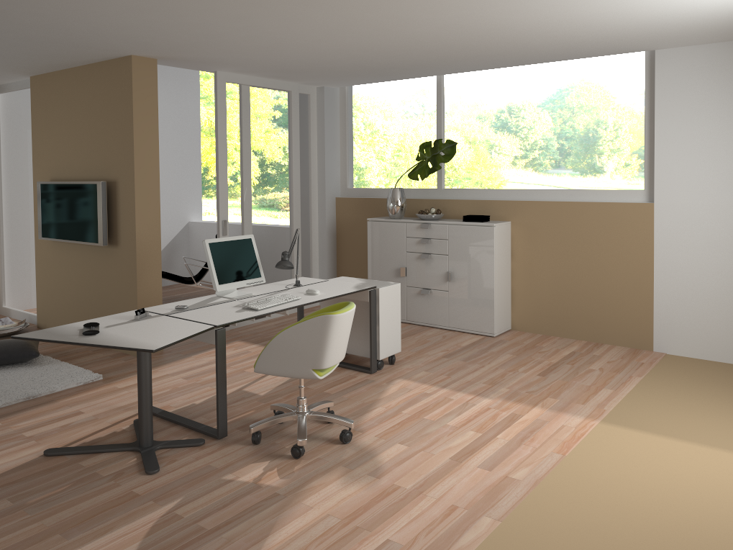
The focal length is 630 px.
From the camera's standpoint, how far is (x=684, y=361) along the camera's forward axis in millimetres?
5403

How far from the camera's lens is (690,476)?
3.43 m

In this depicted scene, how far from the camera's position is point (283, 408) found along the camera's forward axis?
4.05 m

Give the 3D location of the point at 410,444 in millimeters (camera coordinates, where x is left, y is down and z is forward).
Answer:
(-256, 979, 3849)

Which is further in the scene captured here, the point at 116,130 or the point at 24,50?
the point at 116,130

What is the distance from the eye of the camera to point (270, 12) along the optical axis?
3902 millimetres

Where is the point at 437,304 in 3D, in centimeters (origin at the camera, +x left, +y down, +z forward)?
(-72, 29, 653)

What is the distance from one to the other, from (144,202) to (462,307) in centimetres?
316

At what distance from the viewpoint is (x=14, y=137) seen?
6863mm

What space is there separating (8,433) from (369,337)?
255cm

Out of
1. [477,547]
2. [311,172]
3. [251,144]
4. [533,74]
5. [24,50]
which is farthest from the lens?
[311,172]

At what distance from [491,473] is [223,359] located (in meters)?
1.66

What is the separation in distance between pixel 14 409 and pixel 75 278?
77.7 inches

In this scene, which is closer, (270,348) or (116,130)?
(270,348)

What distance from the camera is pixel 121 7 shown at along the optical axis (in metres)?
3.75

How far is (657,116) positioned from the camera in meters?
5.35

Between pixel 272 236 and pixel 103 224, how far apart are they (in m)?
1.91

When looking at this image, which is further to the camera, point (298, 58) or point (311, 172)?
point (311, 172)

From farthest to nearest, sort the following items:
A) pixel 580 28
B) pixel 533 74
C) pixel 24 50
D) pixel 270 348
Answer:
pixel 533 74
pixel 24 50
pixel 580 28
pixel 270 348

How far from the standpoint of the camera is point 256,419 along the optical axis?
4252mm

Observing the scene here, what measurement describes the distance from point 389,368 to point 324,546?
2.49 meters

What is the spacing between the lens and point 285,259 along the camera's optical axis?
4664mm

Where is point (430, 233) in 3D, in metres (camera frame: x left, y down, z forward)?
(-0.65, -0.42, 6.46)
